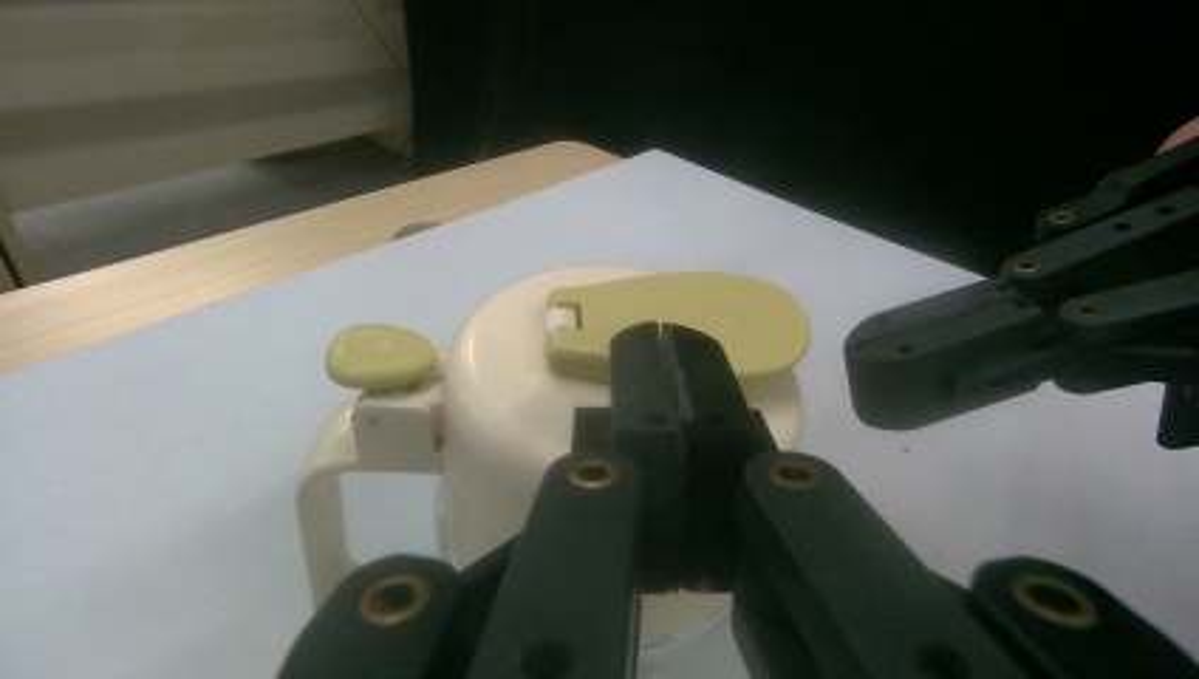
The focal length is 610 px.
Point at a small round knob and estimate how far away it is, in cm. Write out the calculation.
Location: (380, 355)
Endpoints: (326, 357), (439, 357)
Size in the image = 439 - 326 = 113 px
True size ≈ 2.2 cm
Distance from the camera = focal length * true size / size in the image = 610 * 2.2 / 113 = 11.9 cm
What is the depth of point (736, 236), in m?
0.446
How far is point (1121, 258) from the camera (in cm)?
14.0
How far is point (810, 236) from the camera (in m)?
0.464
